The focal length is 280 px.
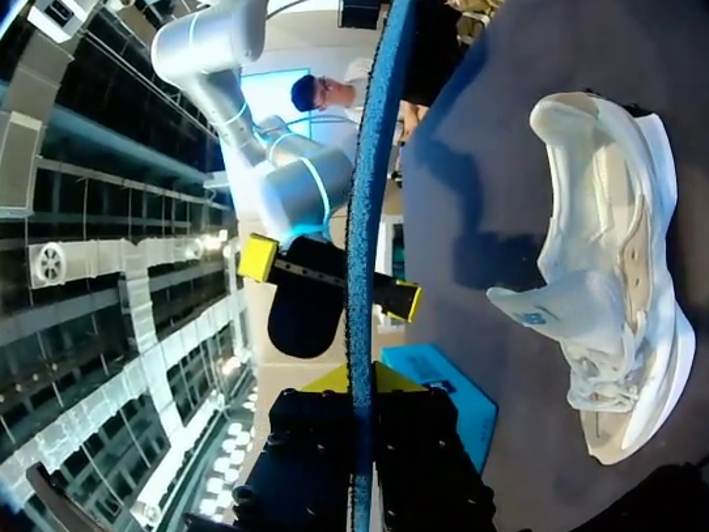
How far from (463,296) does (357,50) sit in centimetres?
240.3

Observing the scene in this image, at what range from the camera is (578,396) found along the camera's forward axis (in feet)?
0.420

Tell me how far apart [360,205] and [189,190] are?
6.597 m

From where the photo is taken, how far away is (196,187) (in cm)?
545.0

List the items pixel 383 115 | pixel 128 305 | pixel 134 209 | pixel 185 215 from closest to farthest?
pixel 383 115, pixel 128 305, pixel 134 209, pixel 185 215

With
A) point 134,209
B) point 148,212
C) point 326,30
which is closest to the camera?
point 326,30

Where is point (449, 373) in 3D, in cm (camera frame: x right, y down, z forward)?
(19.7, 22.7, 52.7)

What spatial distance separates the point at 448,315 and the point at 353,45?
2.457 metres

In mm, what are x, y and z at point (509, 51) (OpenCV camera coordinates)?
(225, -314, 265)

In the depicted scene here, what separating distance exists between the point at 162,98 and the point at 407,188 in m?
5.606

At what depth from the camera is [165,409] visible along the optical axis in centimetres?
377.9

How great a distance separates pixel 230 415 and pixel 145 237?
15.144 ft

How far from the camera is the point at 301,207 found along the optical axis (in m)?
0.383

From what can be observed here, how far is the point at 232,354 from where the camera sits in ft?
21.427

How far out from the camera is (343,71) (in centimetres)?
191.9

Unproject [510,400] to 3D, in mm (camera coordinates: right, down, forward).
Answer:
(234, 207, 334)

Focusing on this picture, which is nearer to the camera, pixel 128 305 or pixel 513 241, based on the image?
pixel 513 241

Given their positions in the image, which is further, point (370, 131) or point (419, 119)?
point (419, 119)

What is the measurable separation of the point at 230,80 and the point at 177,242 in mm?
5507

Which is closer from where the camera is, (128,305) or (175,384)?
(128,305)

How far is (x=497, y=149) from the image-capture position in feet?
1.189

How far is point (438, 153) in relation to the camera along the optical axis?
0.614 m

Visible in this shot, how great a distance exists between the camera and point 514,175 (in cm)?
33.0
